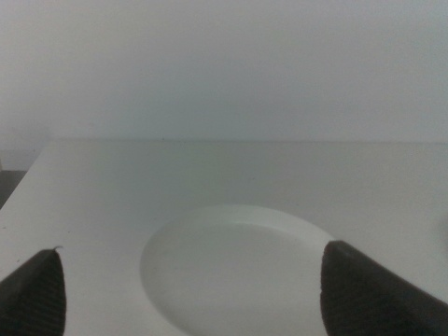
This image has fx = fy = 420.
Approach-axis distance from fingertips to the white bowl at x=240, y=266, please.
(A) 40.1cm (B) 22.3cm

(B)

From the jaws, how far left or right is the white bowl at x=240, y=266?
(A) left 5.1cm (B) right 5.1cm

(B)

